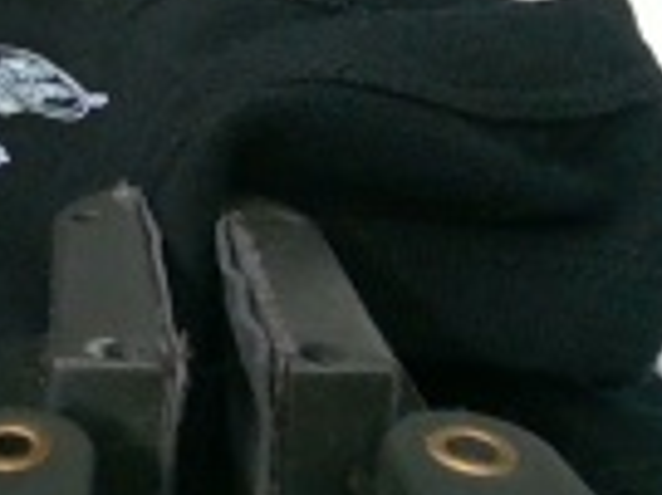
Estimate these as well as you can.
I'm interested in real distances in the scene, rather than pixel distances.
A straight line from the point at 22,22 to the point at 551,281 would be 10cm long.
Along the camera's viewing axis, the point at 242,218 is 10cm out.
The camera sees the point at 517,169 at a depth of 11cm.
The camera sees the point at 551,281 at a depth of 11cm.
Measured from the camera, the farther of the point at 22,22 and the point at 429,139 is the point at 22,22.
